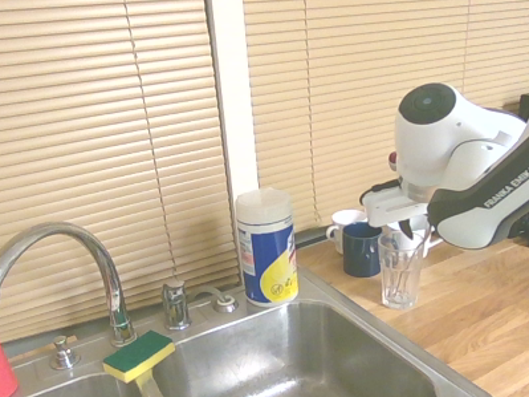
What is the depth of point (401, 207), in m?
0.831
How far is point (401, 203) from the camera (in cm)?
82.2
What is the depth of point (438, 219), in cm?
65.1
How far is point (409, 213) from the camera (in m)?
0.845
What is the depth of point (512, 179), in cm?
54.6
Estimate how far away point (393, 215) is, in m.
0.844
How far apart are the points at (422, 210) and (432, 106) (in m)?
0.235
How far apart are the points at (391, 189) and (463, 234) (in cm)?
18.9
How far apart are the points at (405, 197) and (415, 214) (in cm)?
6.1
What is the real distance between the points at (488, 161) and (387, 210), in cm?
22.4
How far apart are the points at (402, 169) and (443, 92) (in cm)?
13.1
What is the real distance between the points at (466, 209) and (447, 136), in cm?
10.4
